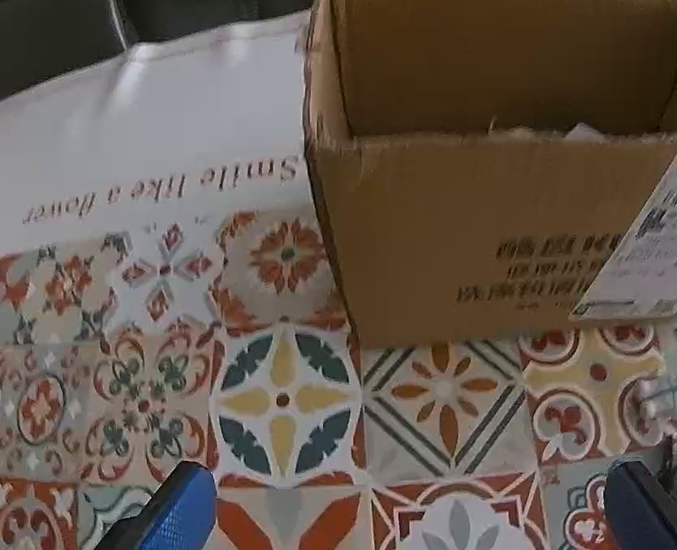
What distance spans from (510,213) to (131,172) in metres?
0.334

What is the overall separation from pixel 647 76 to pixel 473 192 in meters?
0.201

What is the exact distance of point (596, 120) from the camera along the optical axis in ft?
0.955

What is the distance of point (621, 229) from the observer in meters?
0.176

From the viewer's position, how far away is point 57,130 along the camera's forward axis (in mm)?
464

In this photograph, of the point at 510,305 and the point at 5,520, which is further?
the point at 5,520

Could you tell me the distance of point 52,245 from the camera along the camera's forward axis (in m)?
0.368

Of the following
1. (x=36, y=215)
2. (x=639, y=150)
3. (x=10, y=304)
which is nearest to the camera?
(x=639, y=150)

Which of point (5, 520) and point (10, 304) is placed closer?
point (5, 520)

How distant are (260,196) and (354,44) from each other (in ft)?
0.439

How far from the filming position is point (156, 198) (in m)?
0.371

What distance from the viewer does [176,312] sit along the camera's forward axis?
310 mm

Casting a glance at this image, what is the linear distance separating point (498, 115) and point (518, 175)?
163 mm

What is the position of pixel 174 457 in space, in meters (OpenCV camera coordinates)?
(-0.095, 0.100, 0.258)

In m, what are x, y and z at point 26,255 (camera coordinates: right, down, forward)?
(-0.269, -0.023, 0.368)

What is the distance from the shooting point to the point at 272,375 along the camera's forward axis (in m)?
0.276

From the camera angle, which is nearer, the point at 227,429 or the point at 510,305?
the point at 510,305

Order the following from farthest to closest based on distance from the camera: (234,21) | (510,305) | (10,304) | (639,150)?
(234,21) → (10,304) → (510,305) → (639,150)

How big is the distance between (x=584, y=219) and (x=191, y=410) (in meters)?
0.227

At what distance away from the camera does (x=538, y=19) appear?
0.237m

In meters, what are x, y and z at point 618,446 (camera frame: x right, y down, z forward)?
(0.147, 0.089, 0.222)

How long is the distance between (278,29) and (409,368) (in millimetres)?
396

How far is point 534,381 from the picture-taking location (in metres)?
0.250
